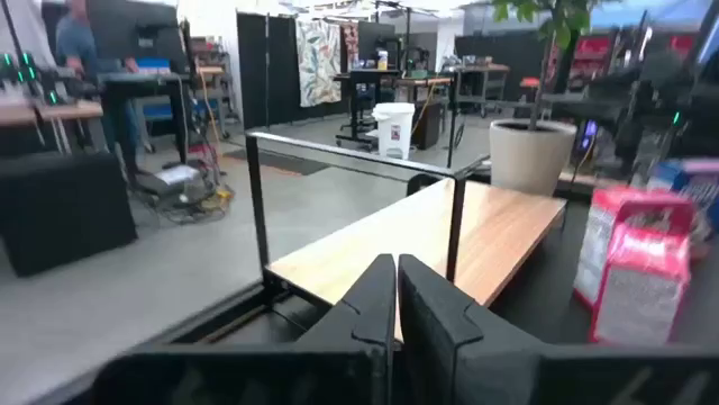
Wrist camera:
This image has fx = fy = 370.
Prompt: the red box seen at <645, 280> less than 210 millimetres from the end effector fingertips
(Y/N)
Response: N

